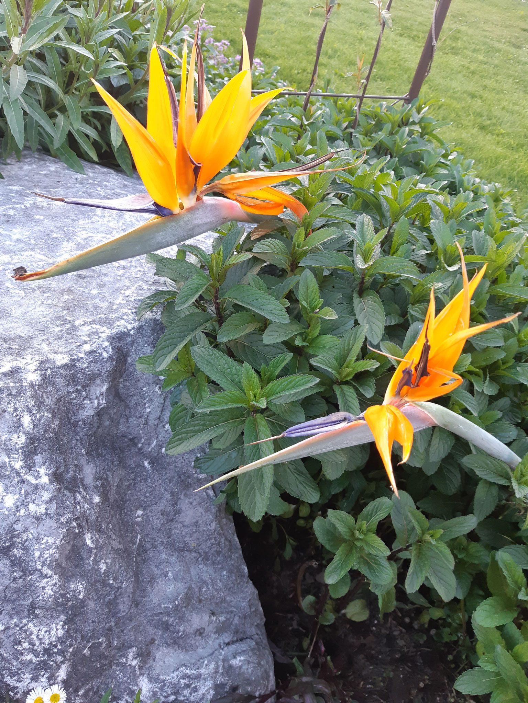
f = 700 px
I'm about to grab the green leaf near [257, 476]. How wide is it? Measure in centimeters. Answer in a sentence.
The green leaf near [257, 476] has a width of 2.3 cm.
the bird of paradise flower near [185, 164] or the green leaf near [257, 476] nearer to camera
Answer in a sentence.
Comparing the bird of paradise flower near [185, 164] and the green leaf near [257, 476], the smaller distance from the camera belongs to the bird of paradise flower.
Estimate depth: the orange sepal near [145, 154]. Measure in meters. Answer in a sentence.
The range from the camera to the orange sepal near [145, 154] is 0.421 m.
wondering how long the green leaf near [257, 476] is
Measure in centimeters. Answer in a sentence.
At its longest, the green leaf near [257, 476] measures roughly 8.2 cm.
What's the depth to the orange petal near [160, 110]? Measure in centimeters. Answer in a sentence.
The orange petal near [160, 110] has a depth from the camera of 42.5 cm.
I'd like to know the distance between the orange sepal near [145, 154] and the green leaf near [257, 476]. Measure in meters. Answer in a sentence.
From the orange sepal near [145, 154] to the green leaf near [257, 476] it is 0.253 m.
